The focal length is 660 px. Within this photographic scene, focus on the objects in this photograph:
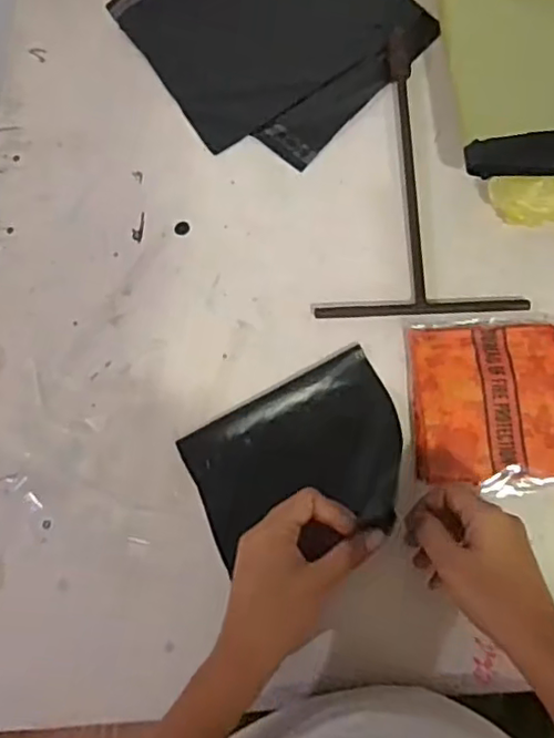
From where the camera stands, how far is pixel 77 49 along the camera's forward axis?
685mm

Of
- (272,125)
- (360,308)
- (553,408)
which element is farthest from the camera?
(272,125)

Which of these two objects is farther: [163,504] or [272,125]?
[272,125]

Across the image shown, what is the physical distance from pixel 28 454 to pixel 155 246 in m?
0.207

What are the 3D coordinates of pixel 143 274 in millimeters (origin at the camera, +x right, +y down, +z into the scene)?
(-120, -88, 605)

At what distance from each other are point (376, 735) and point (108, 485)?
27.3 centimetres

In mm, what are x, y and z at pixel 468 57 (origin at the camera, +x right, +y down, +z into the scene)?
(174, -285, 562)

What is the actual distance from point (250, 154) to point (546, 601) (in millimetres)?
453

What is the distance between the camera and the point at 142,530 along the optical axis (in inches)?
21.42

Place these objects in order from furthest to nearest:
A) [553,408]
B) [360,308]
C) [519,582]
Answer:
[360,308] > [553,408] > [519,582]

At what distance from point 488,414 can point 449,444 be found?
0.131 feet

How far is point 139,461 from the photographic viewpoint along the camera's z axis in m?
0.557

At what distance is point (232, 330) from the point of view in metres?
0.581

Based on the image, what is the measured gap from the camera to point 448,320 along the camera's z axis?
0.550 metres

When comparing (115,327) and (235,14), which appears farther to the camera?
(235,14)

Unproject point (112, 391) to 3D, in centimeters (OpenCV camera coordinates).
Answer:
(-13.7, 1.7, 57.7)

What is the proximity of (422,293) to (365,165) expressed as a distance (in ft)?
0.459

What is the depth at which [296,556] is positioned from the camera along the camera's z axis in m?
0.439

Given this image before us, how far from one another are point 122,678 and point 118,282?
31.5 centimetres

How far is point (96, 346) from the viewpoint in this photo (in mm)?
590

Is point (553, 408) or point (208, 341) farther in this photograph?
point (208, 341)

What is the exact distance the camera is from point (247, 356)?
0.573m

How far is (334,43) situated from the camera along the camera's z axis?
65.1cm
